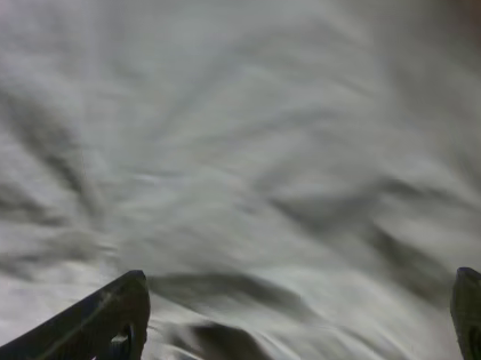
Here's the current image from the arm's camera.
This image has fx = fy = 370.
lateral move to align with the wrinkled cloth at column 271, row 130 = Left by 1.7 cm
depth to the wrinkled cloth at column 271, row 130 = 23.1 cm
